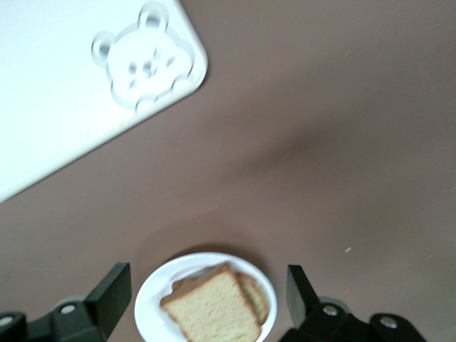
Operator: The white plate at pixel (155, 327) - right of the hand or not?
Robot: no
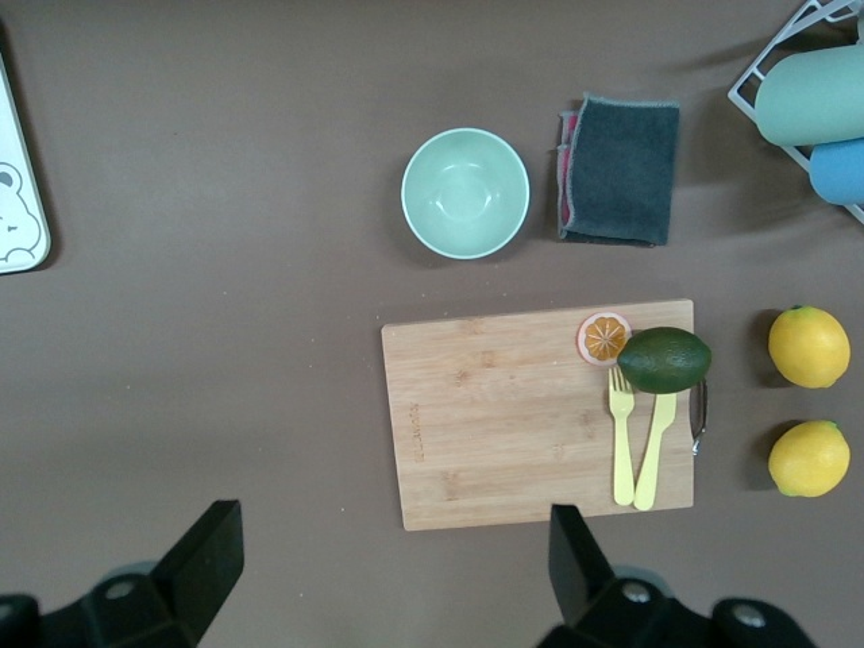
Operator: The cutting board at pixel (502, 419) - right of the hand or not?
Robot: yes
